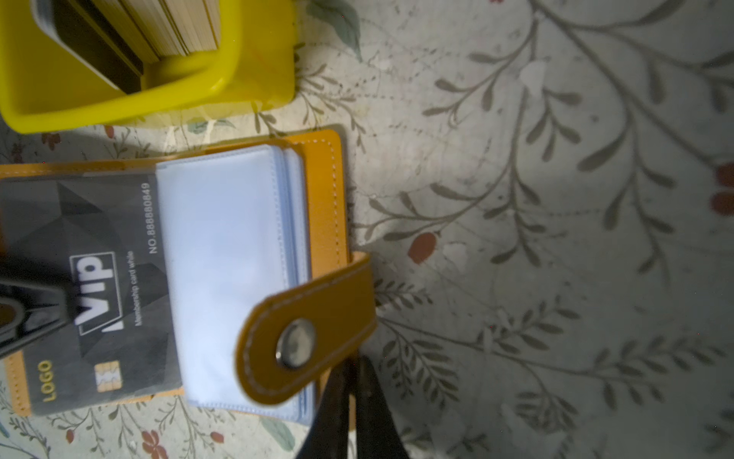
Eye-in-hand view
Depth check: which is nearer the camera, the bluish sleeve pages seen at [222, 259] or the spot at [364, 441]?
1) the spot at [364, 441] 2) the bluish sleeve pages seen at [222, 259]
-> 1
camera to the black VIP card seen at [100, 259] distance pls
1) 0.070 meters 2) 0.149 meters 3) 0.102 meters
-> 3
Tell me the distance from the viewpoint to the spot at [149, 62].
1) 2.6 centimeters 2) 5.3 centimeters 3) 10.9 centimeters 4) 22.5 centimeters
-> 3
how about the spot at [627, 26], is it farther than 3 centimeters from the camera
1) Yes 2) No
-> 1
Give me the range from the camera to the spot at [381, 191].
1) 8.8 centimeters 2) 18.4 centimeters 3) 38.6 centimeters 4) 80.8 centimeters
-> 1
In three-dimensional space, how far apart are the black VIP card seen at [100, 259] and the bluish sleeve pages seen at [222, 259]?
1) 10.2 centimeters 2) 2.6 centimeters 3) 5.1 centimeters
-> 3
